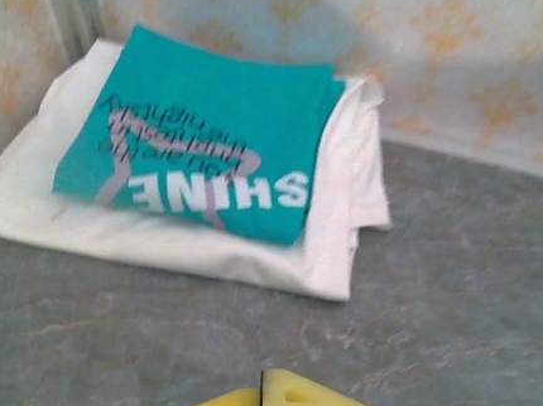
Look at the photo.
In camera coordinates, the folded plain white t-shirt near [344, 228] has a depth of 38.6 centimeters.
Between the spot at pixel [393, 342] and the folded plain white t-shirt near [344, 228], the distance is 9.1 centimeters.
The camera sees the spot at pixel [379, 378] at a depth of 33.2 centimeters.
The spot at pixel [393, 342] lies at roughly 34.9 centimeters from the camera.
